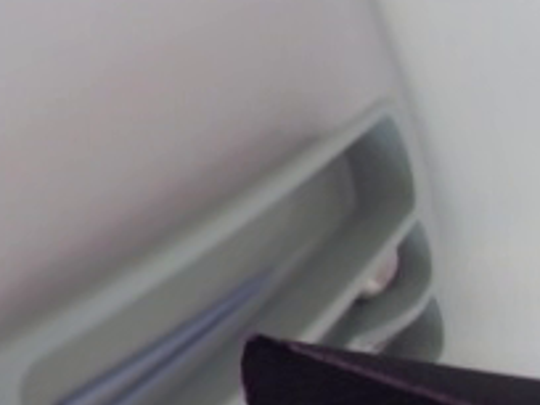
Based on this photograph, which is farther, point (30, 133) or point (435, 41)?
point (435, 41)

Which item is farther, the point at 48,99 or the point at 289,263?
the point at 289,263

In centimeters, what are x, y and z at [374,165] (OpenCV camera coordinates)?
(8.3, -2.8, 46.5)

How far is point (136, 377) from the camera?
0.283 meters

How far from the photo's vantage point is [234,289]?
13.89 inches

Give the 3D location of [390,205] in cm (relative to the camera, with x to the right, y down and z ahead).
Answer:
(9.3, 0.2, 45.7)

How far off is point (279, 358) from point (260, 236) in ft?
0.925

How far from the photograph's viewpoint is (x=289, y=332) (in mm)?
327

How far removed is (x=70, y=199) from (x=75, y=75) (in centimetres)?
6.2

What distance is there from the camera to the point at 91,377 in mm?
262

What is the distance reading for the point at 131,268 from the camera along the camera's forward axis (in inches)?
9.58

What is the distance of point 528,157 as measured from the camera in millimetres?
620

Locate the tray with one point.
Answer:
[35,371]

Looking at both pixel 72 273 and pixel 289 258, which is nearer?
pixel 72 273

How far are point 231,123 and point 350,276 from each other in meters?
0.121

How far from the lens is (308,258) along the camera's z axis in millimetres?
414

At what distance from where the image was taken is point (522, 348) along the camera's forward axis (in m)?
0.725

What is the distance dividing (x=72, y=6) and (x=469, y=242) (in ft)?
1.845
